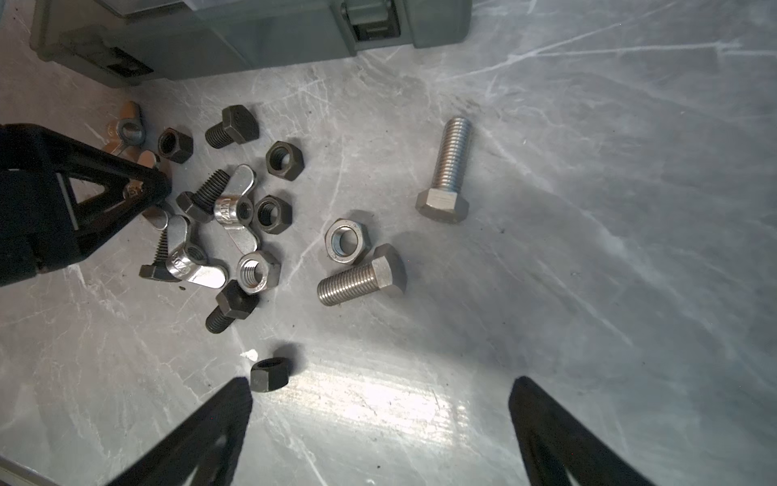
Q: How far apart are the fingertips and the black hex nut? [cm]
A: about 8.8 centimetres
